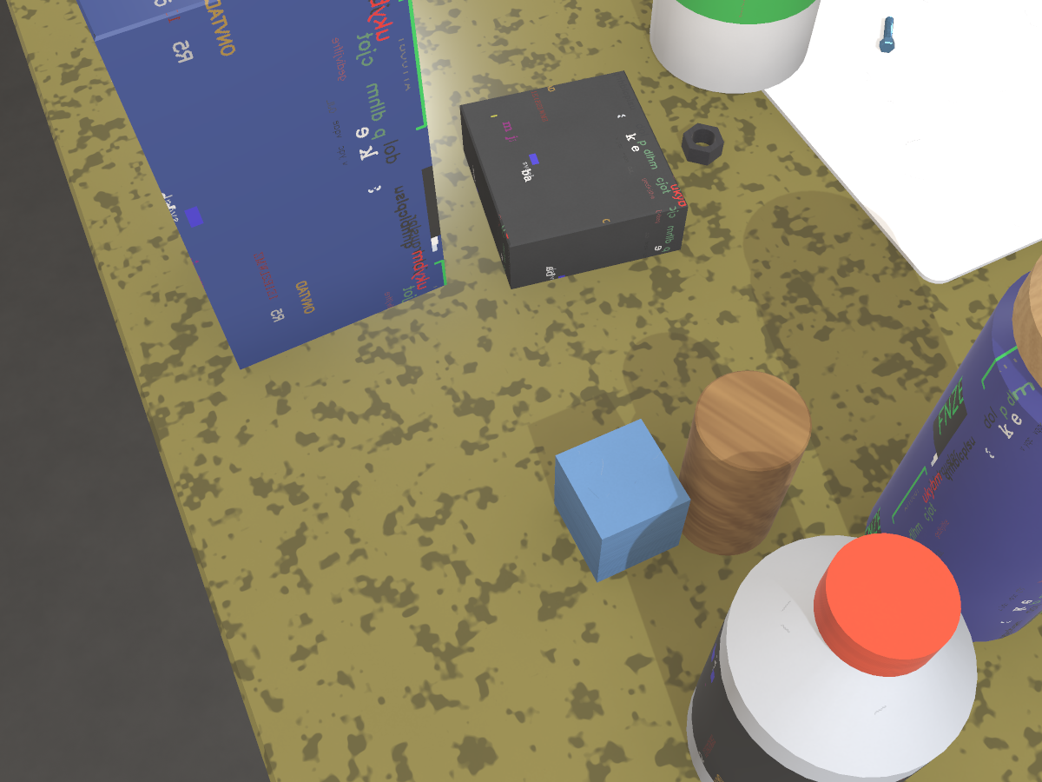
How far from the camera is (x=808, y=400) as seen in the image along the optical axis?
1.383 ft

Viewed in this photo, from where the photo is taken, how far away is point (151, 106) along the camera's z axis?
0.316m

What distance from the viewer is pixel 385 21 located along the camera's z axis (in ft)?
1.086

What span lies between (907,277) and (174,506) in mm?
1156

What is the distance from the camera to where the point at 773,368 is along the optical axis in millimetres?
429

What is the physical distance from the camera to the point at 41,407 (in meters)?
1.493

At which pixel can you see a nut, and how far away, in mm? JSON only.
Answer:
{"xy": [704, 137], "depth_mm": 489}

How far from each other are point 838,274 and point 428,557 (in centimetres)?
20.8

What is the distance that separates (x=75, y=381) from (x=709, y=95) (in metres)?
1.239

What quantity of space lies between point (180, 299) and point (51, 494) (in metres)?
1.095

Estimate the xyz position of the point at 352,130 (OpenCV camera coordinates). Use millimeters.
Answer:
(-56, -86, 360)

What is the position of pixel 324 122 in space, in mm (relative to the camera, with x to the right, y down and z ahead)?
(-64, -87, 351)

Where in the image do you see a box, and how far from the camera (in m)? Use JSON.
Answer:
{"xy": [571, 179], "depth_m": 0.443}

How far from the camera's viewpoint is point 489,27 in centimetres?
53.4

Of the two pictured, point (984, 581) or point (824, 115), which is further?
point (824, 115)

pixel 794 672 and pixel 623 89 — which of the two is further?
pixel 623 89

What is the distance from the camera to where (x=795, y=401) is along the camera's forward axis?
34.3 centimetres

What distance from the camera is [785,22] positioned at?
1.556 feet

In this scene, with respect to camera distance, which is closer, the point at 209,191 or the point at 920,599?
the point at 920,599
